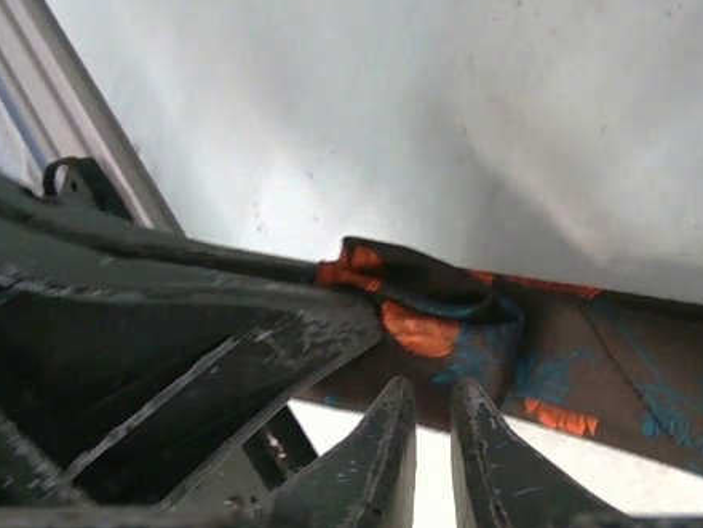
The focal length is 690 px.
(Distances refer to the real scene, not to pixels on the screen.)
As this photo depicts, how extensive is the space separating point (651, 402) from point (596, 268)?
3.8 centimetres

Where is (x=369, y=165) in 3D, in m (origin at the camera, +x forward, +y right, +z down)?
(0.224, 0.006, -0.031)

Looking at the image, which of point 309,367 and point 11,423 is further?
point 309,367

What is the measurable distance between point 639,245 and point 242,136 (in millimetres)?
161

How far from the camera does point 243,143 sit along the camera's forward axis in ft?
0.885

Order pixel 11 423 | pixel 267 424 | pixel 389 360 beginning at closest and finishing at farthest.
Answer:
pixel 11 423 → pixel 389 360 → pixel 267 424

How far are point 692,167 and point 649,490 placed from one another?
8.6 centimetres

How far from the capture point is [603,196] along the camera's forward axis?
6.55 inches

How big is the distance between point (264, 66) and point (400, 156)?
0.228 feet

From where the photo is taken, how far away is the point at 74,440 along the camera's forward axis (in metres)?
0.150

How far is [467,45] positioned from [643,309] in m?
0.085

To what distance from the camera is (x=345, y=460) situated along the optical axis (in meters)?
0.096

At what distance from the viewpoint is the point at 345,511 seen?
0.254 ft

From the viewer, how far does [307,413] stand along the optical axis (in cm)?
27.9

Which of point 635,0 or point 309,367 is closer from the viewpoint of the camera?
point 635,0

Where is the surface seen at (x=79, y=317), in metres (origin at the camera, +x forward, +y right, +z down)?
(0.145, -0.054, 0.011)

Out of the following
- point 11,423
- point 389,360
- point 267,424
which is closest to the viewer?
point 11,423

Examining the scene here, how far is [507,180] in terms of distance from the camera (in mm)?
186

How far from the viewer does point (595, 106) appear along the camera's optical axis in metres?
0.164

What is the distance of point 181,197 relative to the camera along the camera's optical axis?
0.310 m

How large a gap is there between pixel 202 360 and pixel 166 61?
17.6 cm

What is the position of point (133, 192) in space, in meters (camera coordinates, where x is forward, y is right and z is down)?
(0.337, -0.100, -0.033)

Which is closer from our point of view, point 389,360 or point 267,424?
point 389,360
